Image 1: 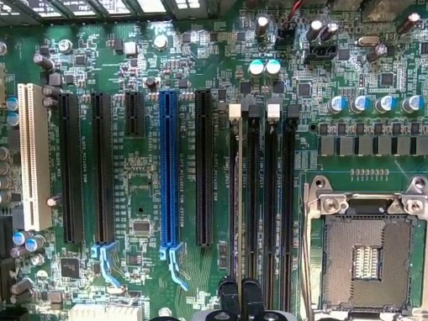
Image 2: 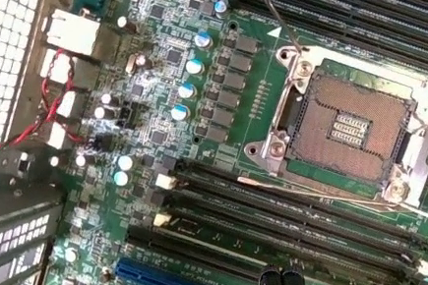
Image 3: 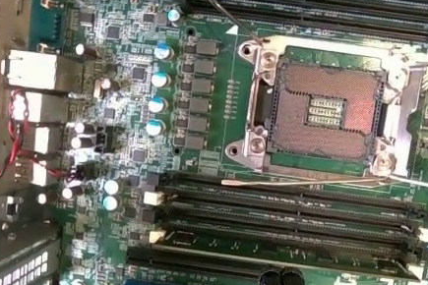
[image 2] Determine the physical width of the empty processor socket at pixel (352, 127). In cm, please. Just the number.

5.8

